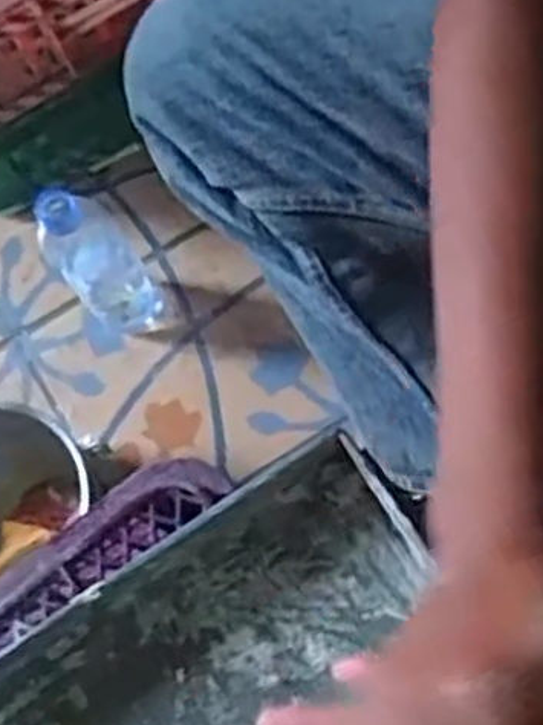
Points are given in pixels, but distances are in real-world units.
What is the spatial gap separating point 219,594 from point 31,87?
1.659 ft

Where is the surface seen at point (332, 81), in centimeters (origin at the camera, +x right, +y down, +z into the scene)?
(3.4, -15.4, 55.2)

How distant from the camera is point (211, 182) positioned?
1.984 ft

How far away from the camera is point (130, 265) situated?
915 millimetres

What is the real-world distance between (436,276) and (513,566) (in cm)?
13.9

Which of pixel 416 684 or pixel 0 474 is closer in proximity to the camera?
pixel 416 684

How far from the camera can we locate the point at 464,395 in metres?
0.401

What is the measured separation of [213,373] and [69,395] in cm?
14.3

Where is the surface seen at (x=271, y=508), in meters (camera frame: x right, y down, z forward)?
(0.001, 0.097, 0.658)

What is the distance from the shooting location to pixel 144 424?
98.0 cm

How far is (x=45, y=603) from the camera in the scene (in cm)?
65.9

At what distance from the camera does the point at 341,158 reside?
0.562 metres

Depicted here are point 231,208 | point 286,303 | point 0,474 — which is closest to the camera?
point 231,208

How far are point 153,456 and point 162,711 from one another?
364 millimetres

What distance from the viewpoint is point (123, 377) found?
0.994 meters

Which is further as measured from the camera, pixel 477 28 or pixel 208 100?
pixel 208 100

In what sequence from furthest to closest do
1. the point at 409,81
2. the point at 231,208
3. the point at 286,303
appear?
the point at 286,303 > the point at 231,208 > the point at 409,81

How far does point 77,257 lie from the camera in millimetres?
885

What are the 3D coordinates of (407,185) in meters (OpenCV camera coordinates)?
(0.077, -0.099, 0.558)

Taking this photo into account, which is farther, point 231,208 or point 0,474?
point 0,474

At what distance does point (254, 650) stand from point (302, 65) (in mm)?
362

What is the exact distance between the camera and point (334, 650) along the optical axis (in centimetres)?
63.2

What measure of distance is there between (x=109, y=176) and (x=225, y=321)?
20.9 cm
